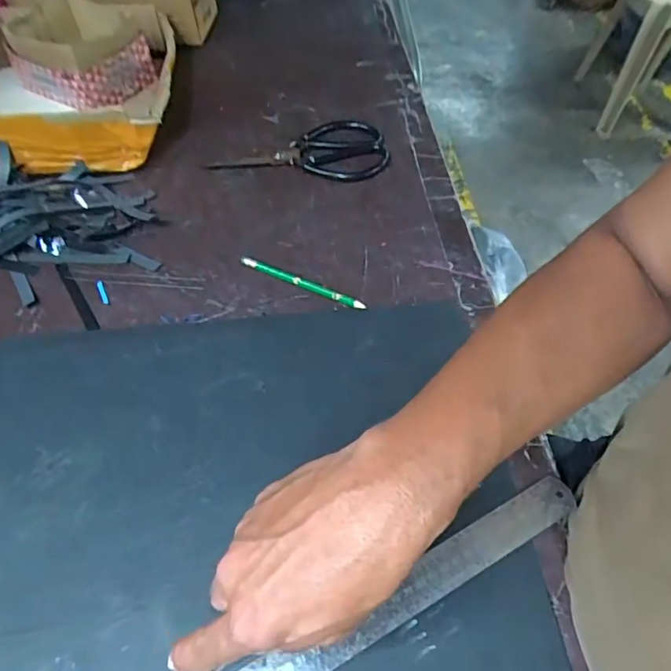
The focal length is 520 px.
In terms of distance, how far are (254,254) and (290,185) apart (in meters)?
0.121

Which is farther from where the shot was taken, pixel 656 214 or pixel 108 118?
pixel 108 118

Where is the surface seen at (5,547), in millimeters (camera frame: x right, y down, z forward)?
(-232, 149, 366)

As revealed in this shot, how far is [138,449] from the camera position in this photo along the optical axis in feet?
1.336

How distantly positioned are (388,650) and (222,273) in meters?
0.362

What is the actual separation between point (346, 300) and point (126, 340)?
0.676 ft

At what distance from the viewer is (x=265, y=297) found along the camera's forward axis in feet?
1.666

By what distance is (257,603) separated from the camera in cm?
23.6

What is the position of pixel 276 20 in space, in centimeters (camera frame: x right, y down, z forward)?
(-10.0, -53.5, 88.6)

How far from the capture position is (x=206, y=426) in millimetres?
424

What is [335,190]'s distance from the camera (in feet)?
1.986

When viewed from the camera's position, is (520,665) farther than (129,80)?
No

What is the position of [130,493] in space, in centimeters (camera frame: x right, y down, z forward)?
(-15.2, 11.7, 38.5)

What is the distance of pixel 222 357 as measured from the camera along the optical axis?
465 mm

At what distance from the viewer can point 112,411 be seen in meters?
0.427

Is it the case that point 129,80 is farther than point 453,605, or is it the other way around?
point 129,80

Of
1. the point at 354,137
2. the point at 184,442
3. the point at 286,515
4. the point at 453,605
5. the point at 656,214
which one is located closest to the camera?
the point at 286,515

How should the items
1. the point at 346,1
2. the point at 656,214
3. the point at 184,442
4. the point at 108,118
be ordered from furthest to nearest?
1. the point at 346,1
2. the point at 108,118
3. the point at 184,442
4. the point at 656,214

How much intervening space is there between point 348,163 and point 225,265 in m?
0.212

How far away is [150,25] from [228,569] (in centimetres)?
84.1

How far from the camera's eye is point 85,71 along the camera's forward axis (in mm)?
659

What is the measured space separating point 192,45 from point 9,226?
0.472m

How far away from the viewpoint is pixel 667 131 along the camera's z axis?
2.081m
